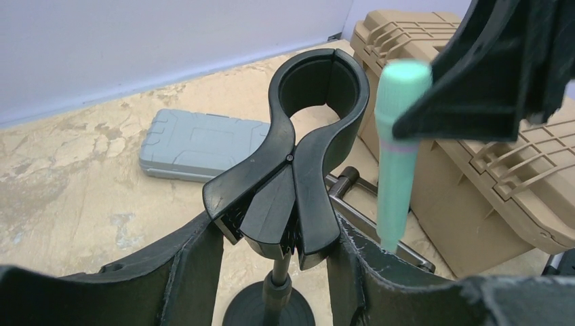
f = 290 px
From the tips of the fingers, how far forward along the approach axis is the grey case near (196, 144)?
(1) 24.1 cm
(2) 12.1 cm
(1)
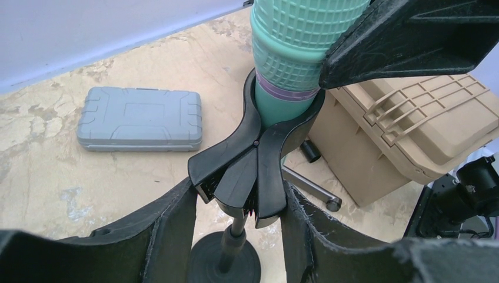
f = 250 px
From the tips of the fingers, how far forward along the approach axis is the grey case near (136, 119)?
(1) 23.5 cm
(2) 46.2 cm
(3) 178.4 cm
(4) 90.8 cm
(1)
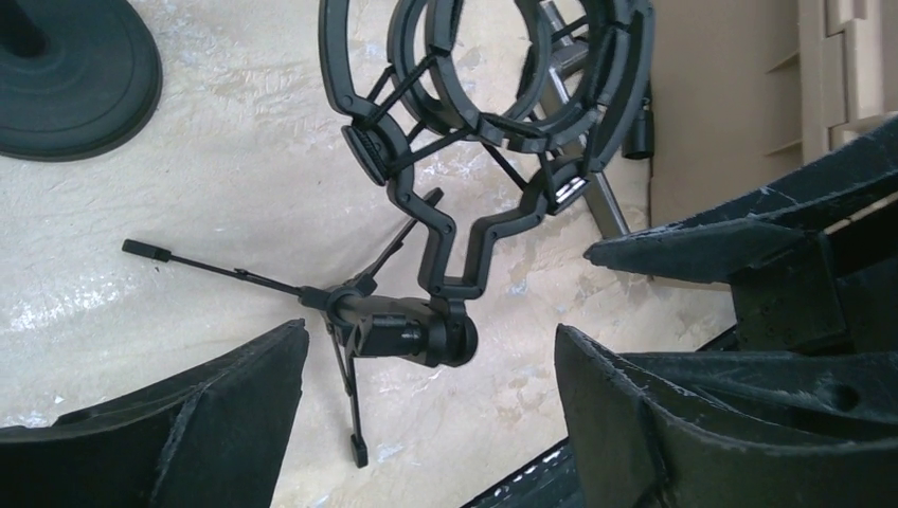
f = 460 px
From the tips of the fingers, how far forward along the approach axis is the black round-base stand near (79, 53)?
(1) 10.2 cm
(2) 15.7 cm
(2)
